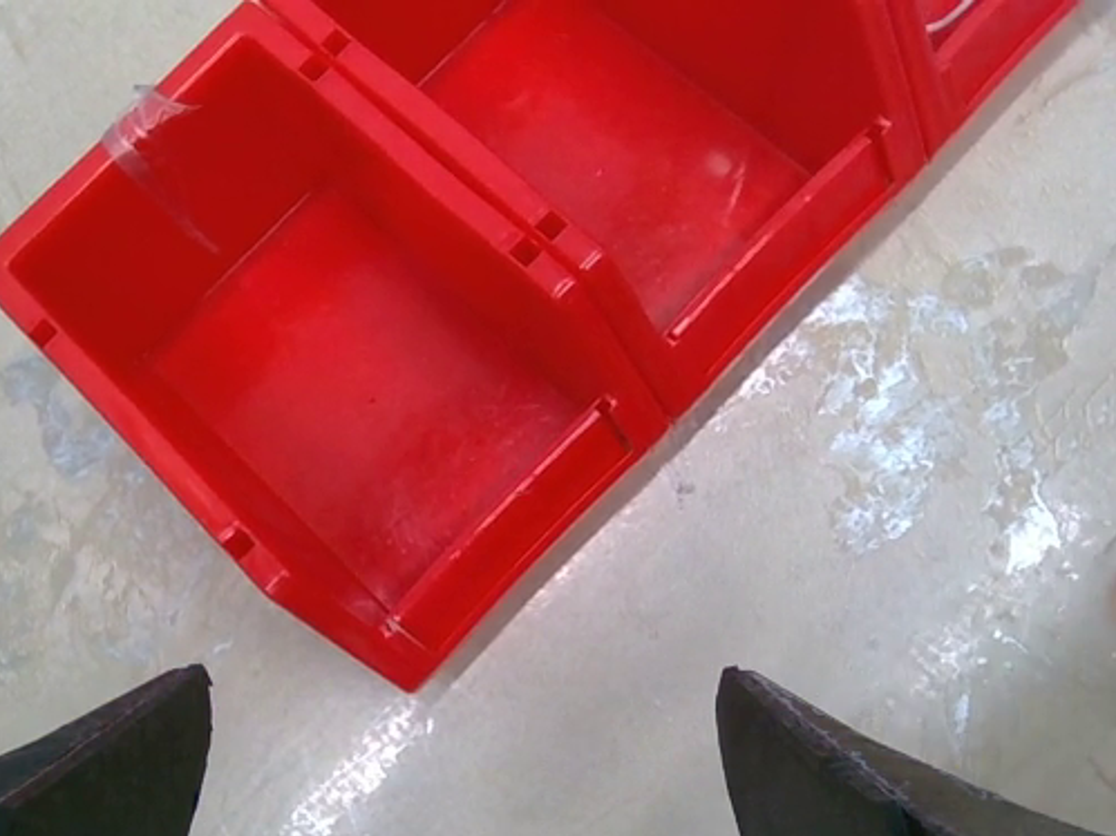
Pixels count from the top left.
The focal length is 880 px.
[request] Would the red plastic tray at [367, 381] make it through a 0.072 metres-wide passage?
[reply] No.
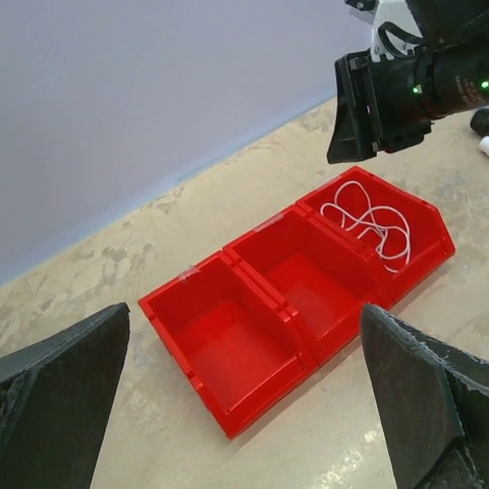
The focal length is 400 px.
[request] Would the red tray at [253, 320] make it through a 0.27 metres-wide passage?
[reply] Yes.
